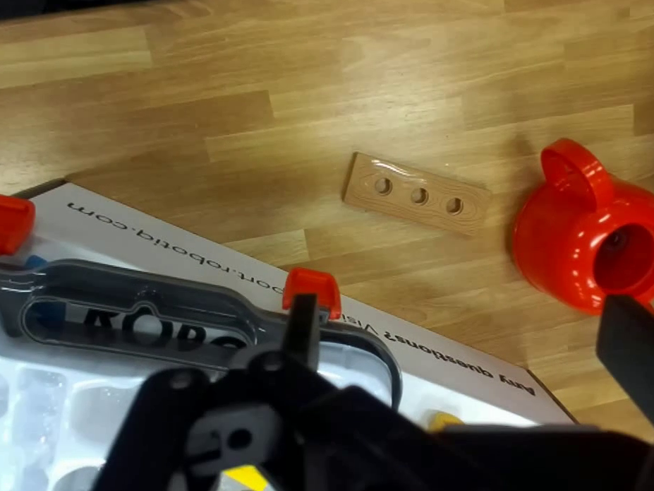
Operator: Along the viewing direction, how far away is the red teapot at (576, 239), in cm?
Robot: 35.4 cm
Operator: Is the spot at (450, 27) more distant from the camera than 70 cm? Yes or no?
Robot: no
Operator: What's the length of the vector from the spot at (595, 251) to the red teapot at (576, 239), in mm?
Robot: 16 mm
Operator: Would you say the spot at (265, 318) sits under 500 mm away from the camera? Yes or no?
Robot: yes
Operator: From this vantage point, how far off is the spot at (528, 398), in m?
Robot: 0.389 m
